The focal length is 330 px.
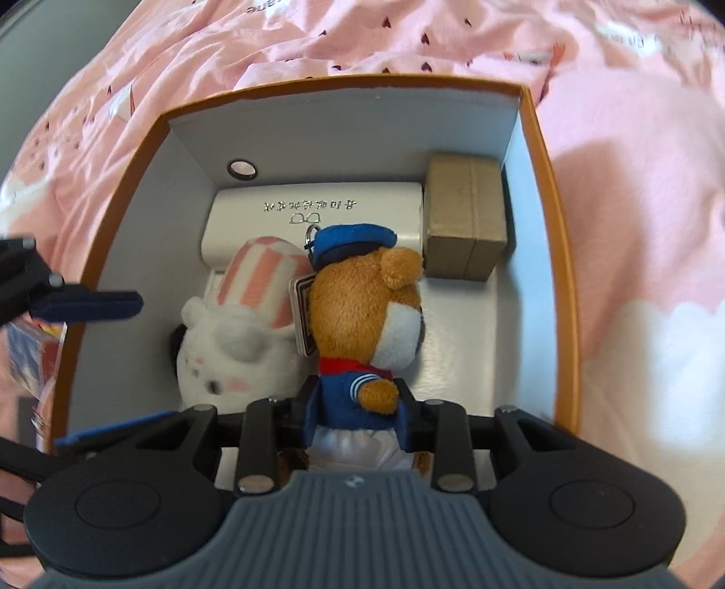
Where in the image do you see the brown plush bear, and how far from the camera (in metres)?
(367, 308), 0.127 metres

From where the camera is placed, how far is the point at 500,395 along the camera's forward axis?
0.182 meters

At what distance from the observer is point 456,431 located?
80 millimetres

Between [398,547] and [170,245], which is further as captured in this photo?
[170,245]

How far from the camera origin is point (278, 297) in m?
0.171

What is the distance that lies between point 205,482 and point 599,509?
0.242ft

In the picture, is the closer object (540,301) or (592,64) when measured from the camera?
(540,301)

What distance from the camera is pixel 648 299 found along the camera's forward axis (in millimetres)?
106

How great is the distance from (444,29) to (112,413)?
43.9 centimetres

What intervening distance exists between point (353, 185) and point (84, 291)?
6.91 inches

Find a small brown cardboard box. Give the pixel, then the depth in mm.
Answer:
[467, 213], 171 mm

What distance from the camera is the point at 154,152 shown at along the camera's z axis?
0.552ft

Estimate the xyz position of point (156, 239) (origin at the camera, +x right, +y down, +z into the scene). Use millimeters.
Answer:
(-126, -41, 184)

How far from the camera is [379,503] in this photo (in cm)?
5.1

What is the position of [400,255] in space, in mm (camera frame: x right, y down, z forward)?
(17, -19, 130)

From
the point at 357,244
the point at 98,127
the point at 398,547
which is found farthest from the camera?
the point at 98,127

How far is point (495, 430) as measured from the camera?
85 mm

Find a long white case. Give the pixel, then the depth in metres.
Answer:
[363,213], 0.213 metres

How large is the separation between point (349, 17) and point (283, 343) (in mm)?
354

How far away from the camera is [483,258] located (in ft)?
0.602
